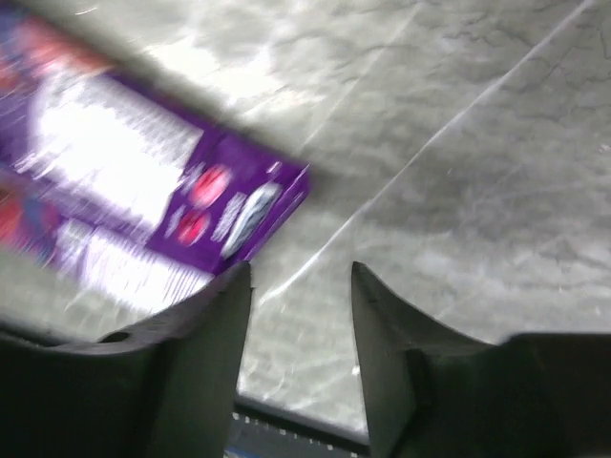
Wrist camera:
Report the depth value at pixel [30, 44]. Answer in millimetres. 139 millimetres
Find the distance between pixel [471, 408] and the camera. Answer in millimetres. 44 millimetres
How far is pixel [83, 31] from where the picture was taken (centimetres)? 15.4 centimetres
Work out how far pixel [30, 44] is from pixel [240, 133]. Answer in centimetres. 8.3 centimetres
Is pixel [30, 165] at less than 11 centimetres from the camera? No
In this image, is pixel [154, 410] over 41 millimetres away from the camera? Yes
